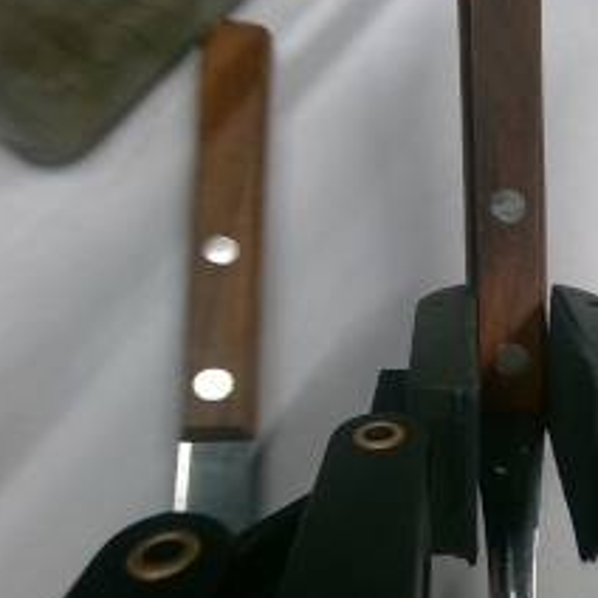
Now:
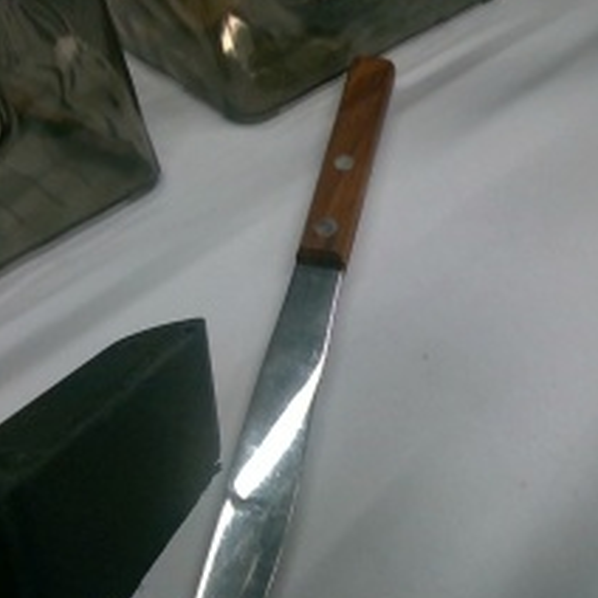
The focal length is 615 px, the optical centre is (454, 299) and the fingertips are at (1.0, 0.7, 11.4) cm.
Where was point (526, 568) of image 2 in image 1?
out of view
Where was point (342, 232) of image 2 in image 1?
[241, 386]
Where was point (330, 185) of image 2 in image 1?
[207, 298]
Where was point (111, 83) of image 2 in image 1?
out of view
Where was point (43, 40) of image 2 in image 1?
out of view
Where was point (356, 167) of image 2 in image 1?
[243, 254]
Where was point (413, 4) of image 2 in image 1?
out of view
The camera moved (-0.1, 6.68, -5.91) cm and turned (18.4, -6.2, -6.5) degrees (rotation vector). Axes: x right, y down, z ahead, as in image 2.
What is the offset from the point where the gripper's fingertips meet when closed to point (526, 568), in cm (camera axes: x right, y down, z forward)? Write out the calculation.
Same point in image 1: out of view, so can't triangulate
Depth by eye: about 12.7 cm
Right of the camera = (x - centre x) * depth / focal length = (526 - 454) * 12.7 / 615 = 1.5 cm
Down from the camera = (y - centre y) * depth / focal length = (568 - 299) * 12.7 / 615 = 5.6 cm
Offset = (right, down, depth) - fingertips = (1.5, 5.6, 12.7) - (1.0, 0.7, 11.4) = (0.5, 4.9, 1.3) cm
Between the fingers? no
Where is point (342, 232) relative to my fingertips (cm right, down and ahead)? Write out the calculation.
Same point in image 1: (241, 386)
Lens distortion: small
With the camera's turn undone = (241, 386) rotated by (-18.4, 6.2, 6.5) degrees = (276, 574)
Parallax in y = 574 - 232 = 342 px
Pixels from centre = 574 - 299 = 275 px
Depth = (focal length * move down - pixels from centre * move ahead) / parallax = (615 * 6.68 - 275 * (-5.91)) / 342 = (4108.2 - (-1625.25)) / 342 = 5733.45 / 342 = 16.8 cm
Right of the camera = (x - centre x) * depth / focal length = (342 - 454) * 16.8 / 615 = -3.1 cm
Down from the camera = (y - centre y) * depth / focal length = (232 - 299) * 16.8 / 615 = -1.8 cm
Offset = (right, down, depth) - fingertips = (-3.1, -1.8, 16.8) - (1.0, 0.7, 11.4) = (-4.1, -2.5, 5.4) cm
Between the fingers? no
